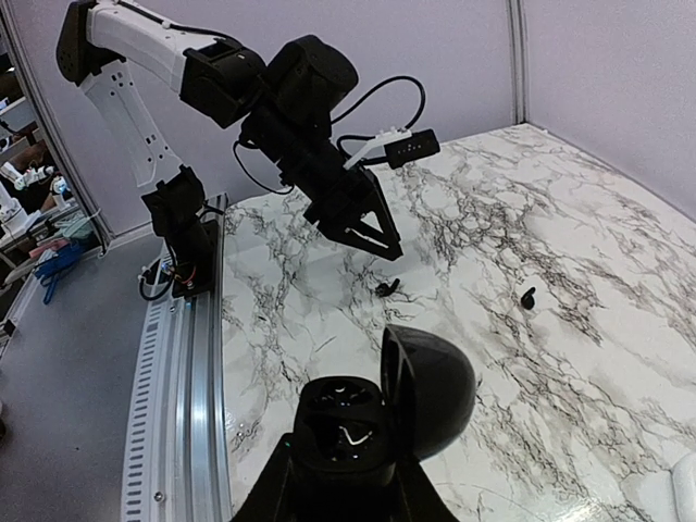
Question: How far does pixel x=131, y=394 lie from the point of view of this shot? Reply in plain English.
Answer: The camera's distance to pixel x=131, y=394 comes out to 15.5 inches.

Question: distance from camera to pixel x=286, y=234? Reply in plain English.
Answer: In this image, the depth of pixel x=286, y=234 is roughly 23.4 inches.

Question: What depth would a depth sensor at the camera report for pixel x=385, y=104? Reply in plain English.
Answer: The camera sees pixel x=385, y=104 at a depth of 29.3 inches.

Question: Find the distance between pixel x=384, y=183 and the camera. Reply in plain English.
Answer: Pixel x=384, y=183 lies at roughly 25.7 inches from the camera.

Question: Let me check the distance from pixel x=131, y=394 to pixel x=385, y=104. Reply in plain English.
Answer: The distance from pixel x=131, y=394 to pixel x=385, y=104 is 27.6 inches.

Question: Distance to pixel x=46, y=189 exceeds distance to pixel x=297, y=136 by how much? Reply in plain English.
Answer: In this image, pixel x=46, y=189 is behind pixel x=297, y=136 by roughly 24.6 inches.

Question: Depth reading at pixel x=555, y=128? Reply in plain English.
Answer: Pixel x=555, y=128 is at a depth of 28.3 inches.

